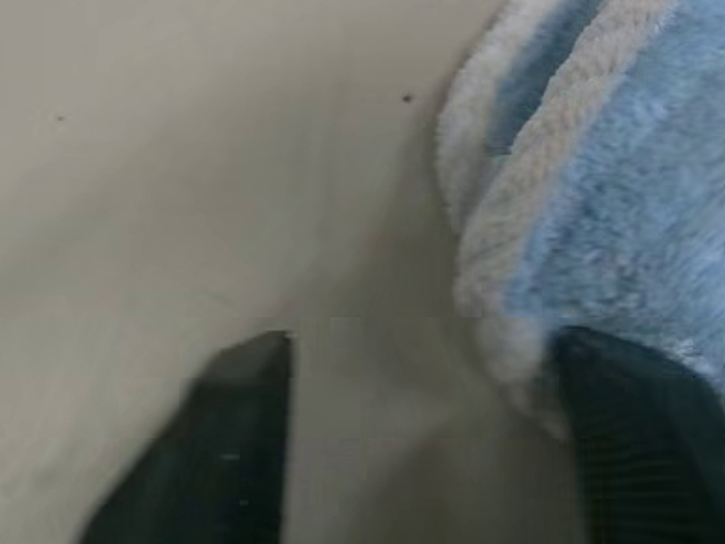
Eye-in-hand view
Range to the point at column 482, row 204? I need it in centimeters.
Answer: Its depth is about 10.7 centimeters.
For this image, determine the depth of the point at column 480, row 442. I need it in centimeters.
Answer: 10.0 centimeters from the camera.
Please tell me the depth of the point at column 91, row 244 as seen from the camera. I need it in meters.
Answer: Looks like 0.125 meters.
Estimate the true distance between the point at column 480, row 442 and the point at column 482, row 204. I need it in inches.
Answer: Looks like 1.3 inches.
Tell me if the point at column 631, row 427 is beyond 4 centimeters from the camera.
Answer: Yes
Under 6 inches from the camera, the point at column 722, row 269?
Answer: Yes
